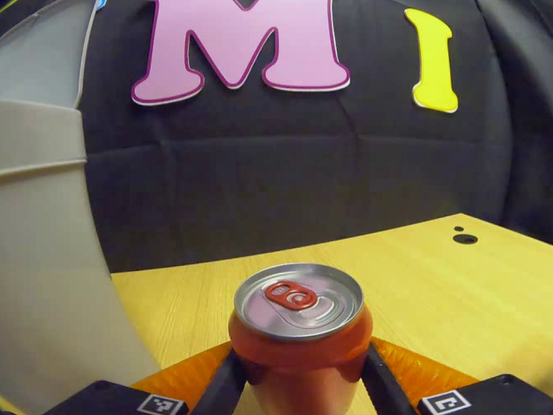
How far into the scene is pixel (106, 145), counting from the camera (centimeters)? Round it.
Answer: Approximately 37 centimeters
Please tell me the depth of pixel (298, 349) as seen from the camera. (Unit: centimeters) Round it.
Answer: Approximately 9 centimeters
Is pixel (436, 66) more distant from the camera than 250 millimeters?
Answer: Yes
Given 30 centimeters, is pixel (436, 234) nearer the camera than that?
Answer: No
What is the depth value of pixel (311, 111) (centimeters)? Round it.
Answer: Approximately 42 centimeters
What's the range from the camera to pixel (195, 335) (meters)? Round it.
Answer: Approximately 0.29 meters
